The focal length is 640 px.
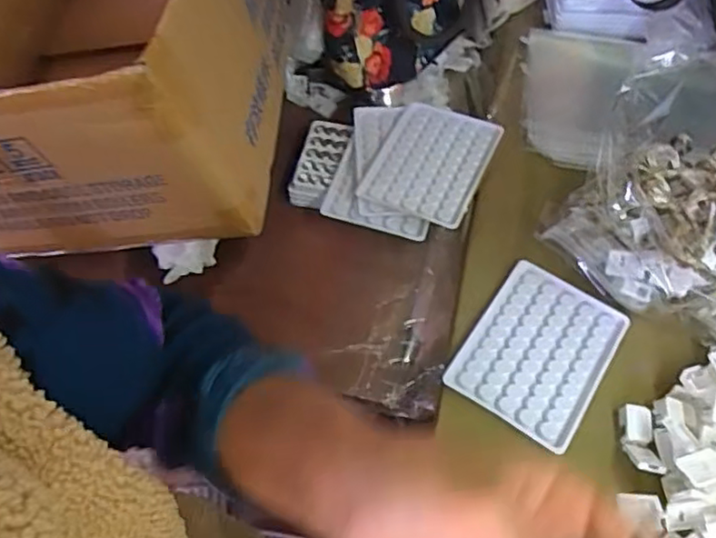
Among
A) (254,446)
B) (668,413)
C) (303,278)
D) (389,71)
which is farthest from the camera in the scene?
(389,71)

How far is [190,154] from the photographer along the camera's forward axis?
40.4 cm

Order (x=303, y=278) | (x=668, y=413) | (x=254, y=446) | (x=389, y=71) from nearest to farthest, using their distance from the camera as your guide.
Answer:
(x=254, y=446)
(x=668, y=413)
(x=303, y=278)
(x=389, y=71)

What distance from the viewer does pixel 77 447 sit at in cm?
24.7

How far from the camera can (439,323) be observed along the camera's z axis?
0.524 m

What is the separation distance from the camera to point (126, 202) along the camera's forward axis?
17.67 inches

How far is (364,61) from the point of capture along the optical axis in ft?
1.953

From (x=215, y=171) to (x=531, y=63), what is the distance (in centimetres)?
37.9

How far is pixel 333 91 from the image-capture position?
652 mm

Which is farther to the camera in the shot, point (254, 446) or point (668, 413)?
point (668, 413)

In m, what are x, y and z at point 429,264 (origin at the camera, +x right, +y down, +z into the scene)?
(0.062, -0.004, 0.555)

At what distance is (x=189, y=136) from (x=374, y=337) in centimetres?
21.9

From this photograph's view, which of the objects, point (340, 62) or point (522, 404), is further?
point (340, 62)

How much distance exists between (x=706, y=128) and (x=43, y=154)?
532 millimetres

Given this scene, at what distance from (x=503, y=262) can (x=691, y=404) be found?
6.57 inches

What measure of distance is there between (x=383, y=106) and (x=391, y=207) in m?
0.122

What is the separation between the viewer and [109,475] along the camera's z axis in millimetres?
261

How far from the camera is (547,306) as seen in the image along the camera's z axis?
49.0cm

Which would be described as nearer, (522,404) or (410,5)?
(522,404)

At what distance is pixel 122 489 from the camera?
0.879 feet

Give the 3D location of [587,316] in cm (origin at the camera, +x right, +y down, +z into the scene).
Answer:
(17.6, 3.7, 48.6)

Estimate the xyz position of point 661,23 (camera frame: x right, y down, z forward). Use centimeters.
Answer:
(29.8, -24.1, 62.4)

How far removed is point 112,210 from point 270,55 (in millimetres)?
179
